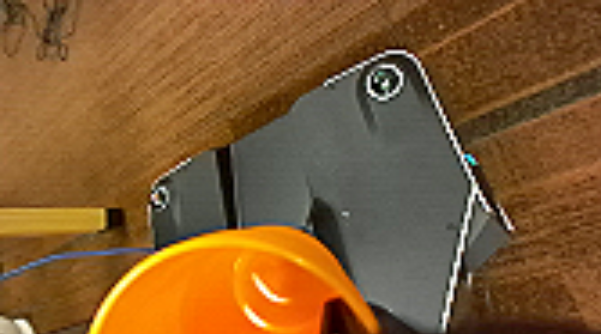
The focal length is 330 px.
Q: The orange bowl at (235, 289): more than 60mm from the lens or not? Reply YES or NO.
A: YES.
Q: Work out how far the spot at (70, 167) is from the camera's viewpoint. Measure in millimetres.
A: 1432mm.
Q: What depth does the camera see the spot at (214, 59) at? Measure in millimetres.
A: 1052mm.
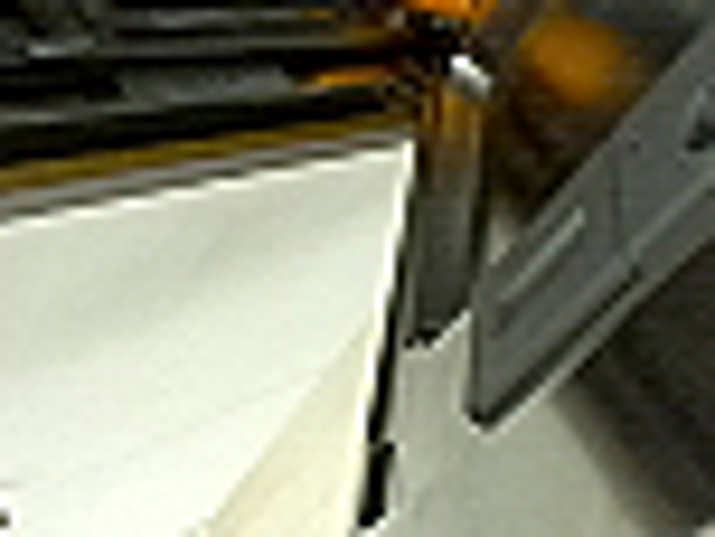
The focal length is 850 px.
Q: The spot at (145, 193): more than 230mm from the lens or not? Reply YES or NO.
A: YES.
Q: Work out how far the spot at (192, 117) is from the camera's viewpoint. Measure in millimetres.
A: 569mm.
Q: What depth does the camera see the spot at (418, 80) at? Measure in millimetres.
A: 700mm.
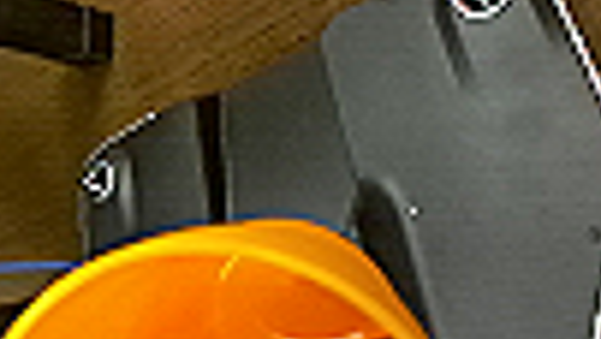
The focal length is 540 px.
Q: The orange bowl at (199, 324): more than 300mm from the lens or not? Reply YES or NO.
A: NO.
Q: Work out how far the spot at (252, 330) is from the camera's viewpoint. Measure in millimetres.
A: 164mm.
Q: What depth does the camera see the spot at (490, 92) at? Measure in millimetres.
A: 458mm.
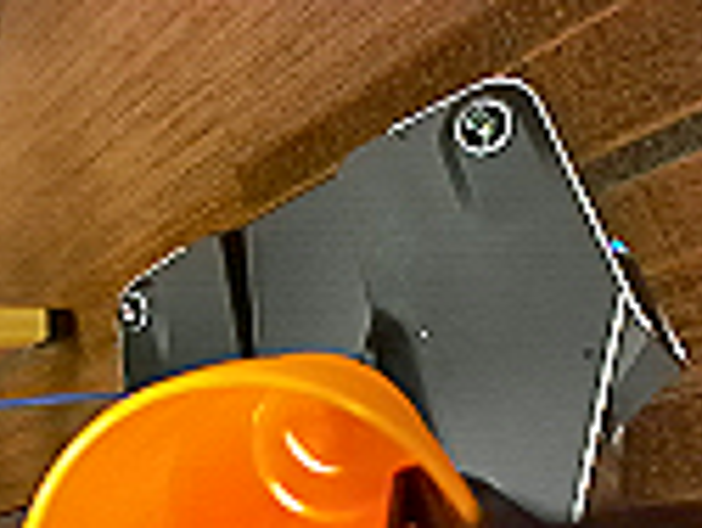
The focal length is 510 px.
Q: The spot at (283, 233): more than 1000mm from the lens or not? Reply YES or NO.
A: NO.
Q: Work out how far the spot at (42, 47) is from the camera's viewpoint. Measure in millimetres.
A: 1396mm.
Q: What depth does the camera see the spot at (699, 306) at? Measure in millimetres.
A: 622mm.
